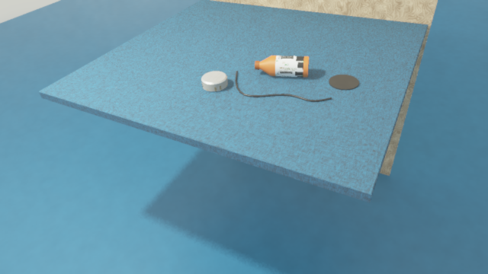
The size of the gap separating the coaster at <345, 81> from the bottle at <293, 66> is 7.0 centimeters.
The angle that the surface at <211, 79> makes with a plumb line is 88°.
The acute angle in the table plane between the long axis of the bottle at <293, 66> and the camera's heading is 76°.
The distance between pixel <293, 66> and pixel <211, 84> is 27.0 centimeters.
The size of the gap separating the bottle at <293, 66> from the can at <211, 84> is 10.1 centimeters.
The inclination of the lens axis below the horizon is 39°.
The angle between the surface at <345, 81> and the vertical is 90°.
